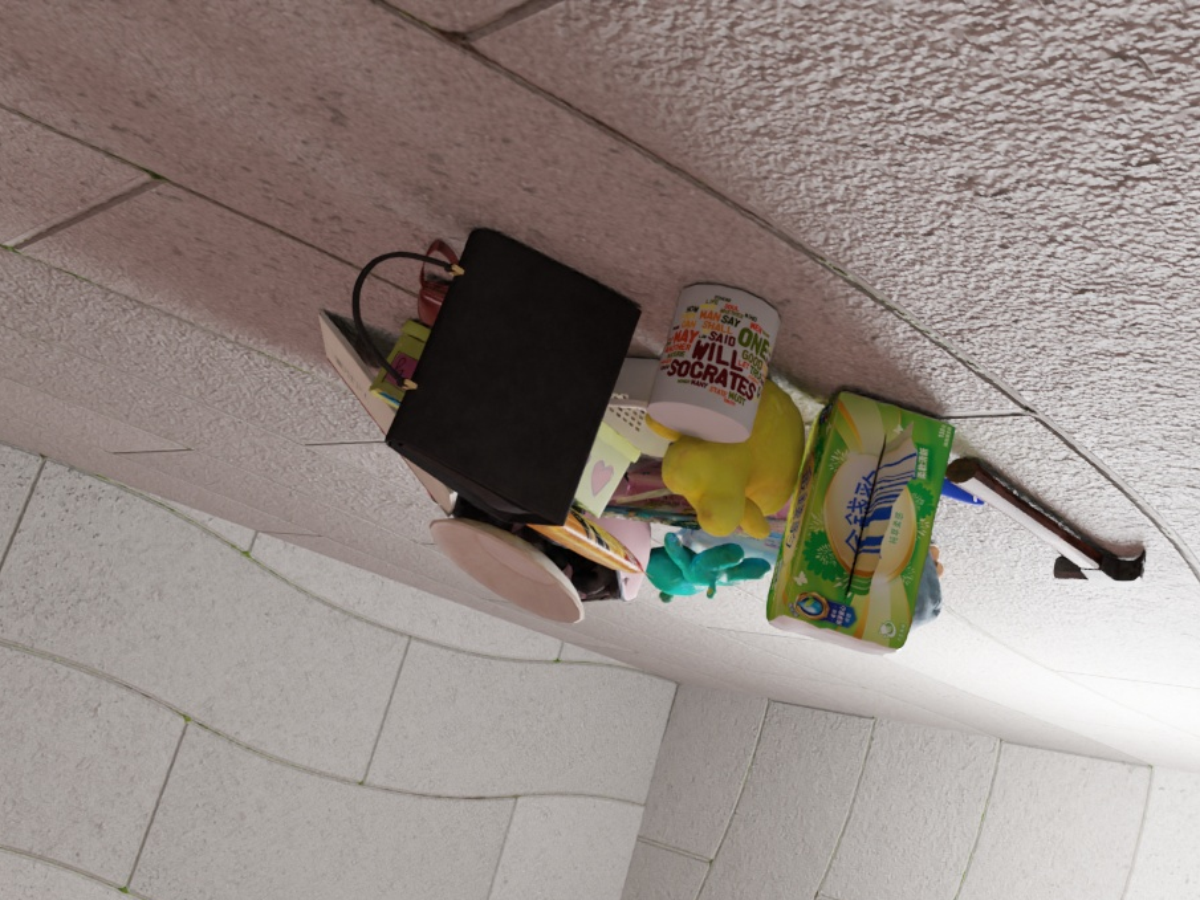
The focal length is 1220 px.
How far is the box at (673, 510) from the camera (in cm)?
120.6
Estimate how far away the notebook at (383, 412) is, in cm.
119.5
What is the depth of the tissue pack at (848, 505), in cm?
94.8
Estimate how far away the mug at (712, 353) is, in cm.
87.4
